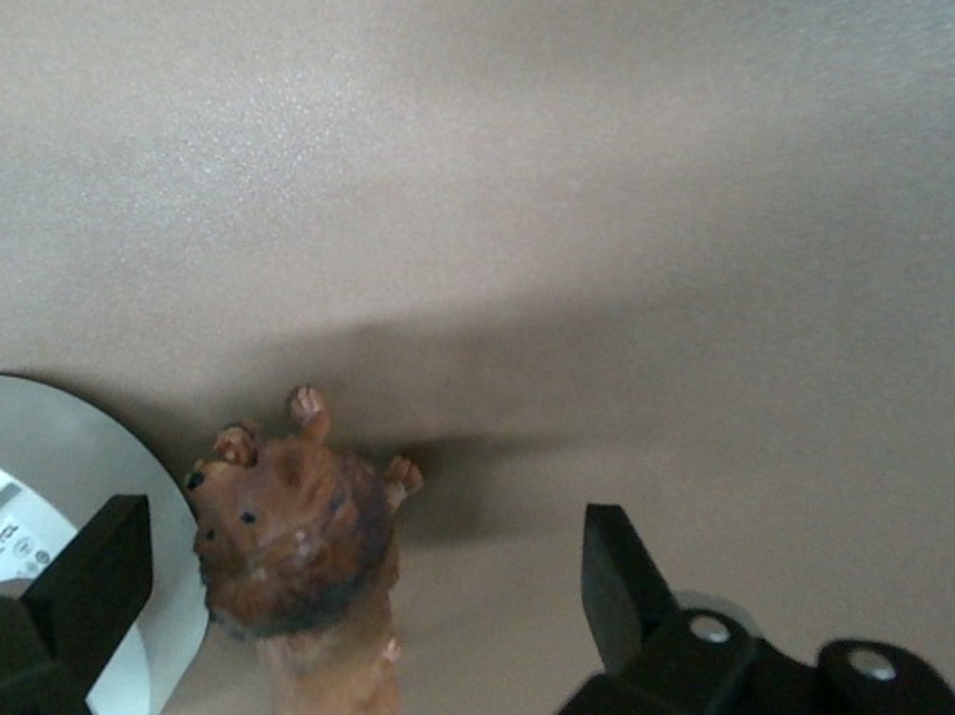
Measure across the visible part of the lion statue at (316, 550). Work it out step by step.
Real span: about 3.9 cm
Edge pixels: (194, 550), (397, 550)
Span in the image = 397 - 194 = 203 px
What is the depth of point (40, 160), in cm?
18.4
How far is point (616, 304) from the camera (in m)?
0.175
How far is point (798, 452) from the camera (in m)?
0.178
